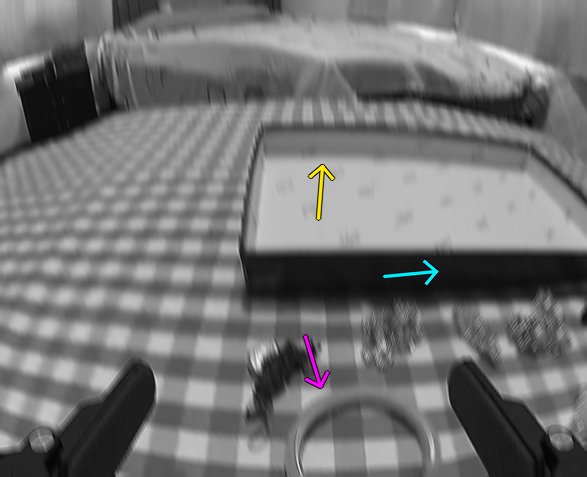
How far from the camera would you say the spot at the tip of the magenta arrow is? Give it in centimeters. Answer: 16.6 centimetres
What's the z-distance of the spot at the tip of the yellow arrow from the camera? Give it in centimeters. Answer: 35.6 centimetres
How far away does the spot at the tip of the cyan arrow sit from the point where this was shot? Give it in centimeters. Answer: 20.4 centimetres
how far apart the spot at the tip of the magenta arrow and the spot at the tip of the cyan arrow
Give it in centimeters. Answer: 9.9 centimetres
